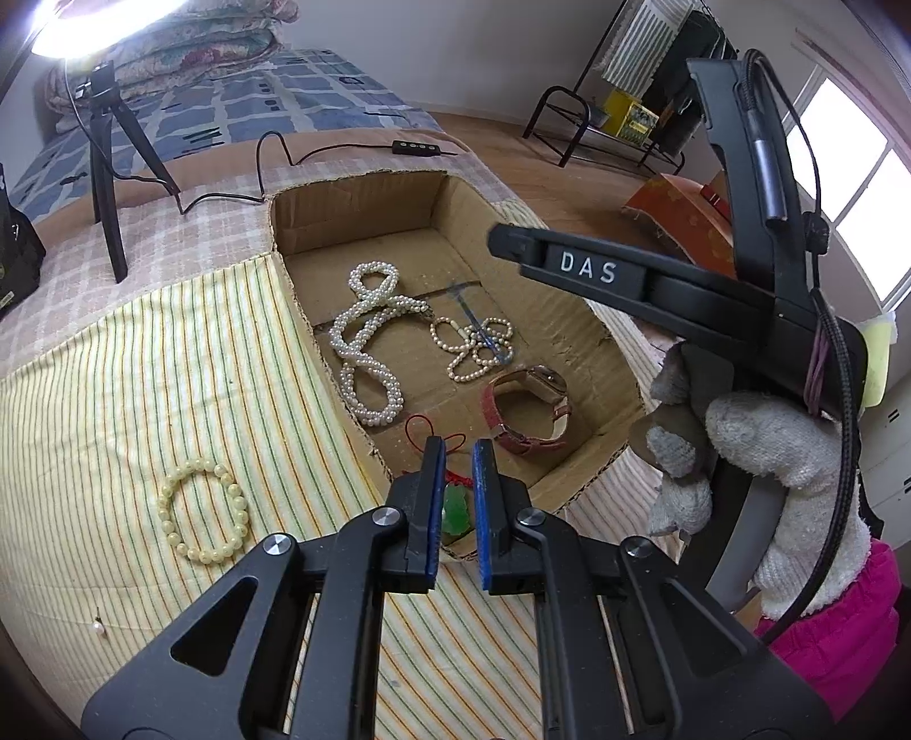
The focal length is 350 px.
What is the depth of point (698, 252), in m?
1.196
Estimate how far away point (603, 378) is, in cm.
23.7
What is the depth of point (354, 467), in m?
0.190
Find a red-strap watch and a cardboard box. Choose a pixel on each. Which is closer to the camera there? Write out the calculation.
Red-strap watch: at (542, 381), depth ≈ 22.6 cm
Cardboard box: at (428, 224), depth ≈ 31.8 cm
Depths: 22.6 < 31.8
Closer to the camera: red-strap watch
